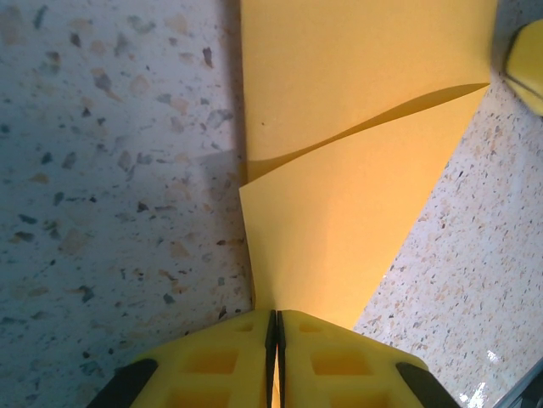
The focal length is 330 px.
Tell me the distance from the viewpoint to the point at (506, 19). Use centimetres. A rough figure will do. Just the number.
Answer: 11
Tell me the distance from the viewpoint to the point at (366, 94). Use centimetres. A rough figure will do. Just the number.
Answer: 9
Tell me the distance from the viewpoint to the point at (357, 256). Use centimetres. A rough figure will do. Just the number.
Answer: 10
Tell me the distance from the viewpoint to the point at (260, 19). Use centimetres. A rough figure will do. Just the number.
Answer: 7
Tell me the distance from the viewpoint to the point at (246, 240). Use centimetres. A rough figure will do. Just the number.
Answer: 8
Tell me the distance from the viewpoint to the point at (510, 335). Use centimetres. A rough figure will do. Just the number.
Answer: 21
